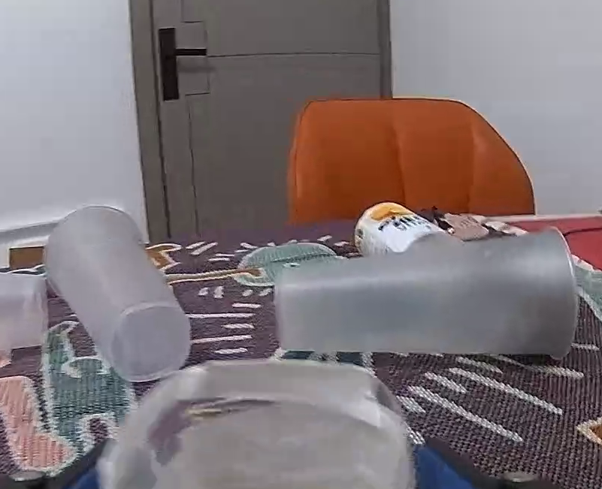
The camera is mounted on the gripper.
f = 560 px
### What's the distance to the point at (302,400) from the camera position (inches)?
Approximately 5.2 in.

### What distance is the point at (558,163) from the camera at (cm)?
It's 121.4 cm away.

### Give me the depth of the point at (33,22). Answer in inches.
That's 59.8 in.

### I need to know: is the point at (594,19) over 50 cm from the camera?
Yes.

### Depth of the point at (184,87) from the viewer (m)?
1.720 m, roughly.

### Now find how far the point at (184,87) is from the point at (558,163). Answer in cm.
Close to 113.5 cm.

